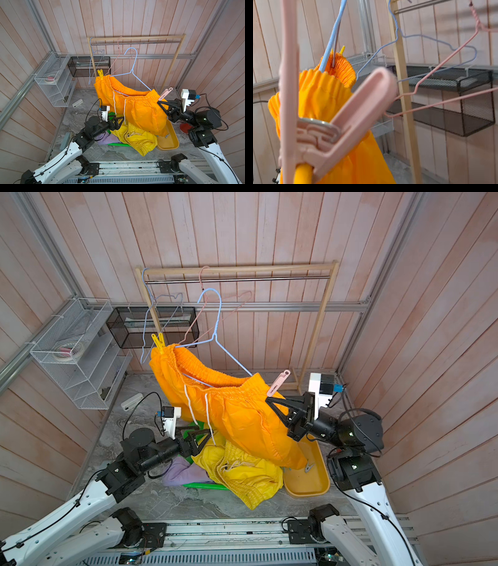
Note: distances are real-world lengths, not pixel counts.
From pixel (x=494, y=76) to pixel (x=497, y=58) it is 5.6 centimeters.
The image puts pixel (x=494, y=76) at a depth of 64.2 centimeters.
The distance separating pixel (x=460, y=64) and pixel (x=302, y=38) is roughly 52.9 centimeters.
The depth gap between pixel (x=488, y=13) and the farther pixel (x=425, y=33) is 14.5 centimeters.
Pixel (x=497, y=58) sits 66.9 centimeters from the camera.
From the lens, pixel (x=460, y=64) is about 71.2 centimeters away.
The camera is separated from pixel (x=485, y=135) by 75.2 centimeters.
